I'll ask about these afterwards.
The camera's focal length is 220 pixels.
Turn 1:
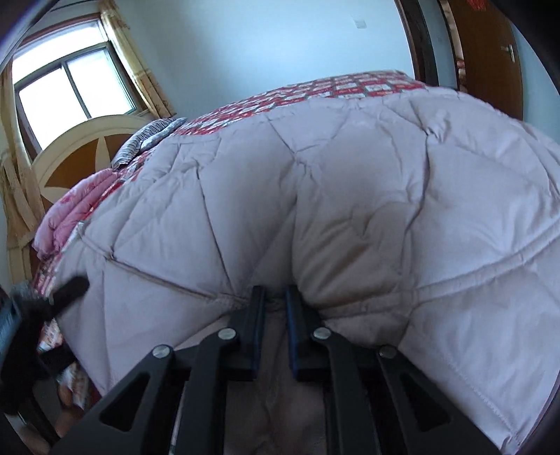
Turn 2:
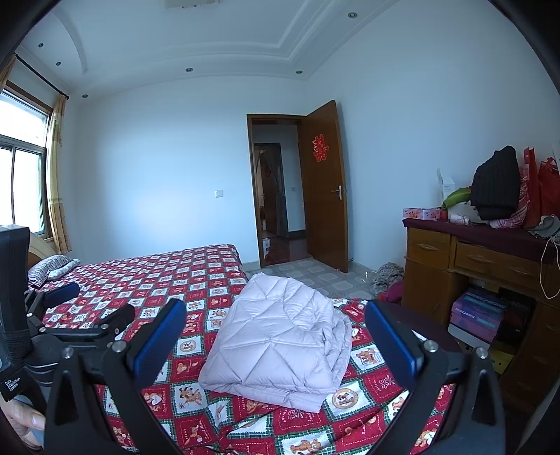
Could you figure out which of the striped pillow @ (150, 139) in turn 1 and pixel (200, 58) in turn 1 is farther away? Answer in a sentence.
Of the striped pillow @ (150, 139) in turn 1 and pixel (200, 58) in turn 1, the one farther from the camera is pixel (200, 58) in turn 1.
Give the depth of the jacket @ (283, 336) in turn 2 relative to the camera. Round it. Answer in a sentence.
In camera coordinates, the jacket @ (283, 336) in turn 2 has a depth of 35 centimeters.
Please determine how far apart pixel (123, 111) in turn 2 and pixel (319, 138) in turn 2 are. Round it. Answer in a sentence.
From pixel (123, 111) in turn 2 to pixel (319, 138) in turn 2 it is 261 centimeters.
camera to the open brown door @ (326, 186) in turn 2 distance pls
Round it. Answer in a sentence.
The open brown door @ (326, 186) in turn 2 has a depth from the camera of 245 centimeters.
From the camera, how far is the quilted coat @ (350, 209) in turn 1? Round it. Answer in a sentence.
The depth of the quilted coat @ (350, 209) in turn 1 is 11 centimeters.
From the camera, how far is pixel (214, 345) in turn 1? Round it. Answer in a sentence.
Looking through the camera, pixel (214, 345) in turn 1 is about 6 centimeters away.
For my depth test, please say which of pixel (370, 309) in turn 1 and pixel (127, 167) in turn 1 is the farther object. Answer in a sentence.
Comparing pixel (370, 309) in turn 1 with pixel (127, 167) in turn 1, the object at greater depth is pixel (127, 167) in turn 1.
